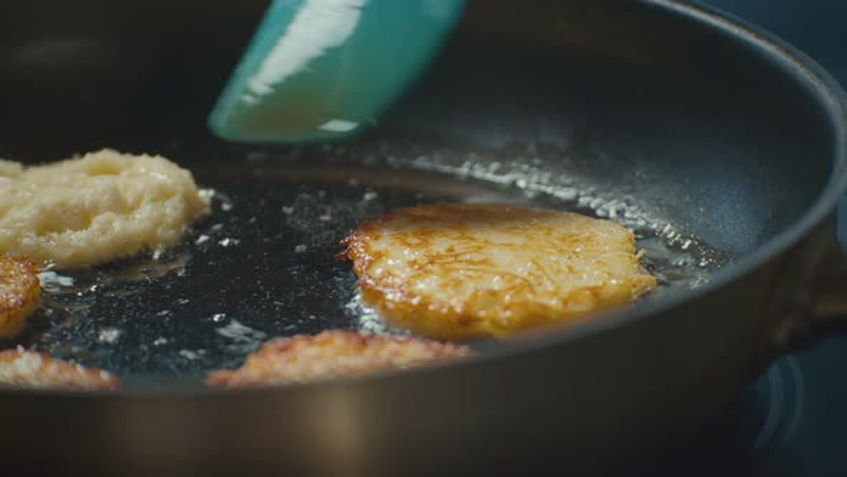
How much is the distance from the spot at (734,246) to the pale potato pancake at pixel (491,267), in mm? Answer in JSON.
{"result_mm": 82}
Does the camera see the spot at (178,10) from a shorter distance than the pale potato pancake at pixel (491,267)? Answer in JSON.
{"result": false}
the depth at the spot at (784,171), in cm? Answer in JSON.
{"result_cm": 53.2}
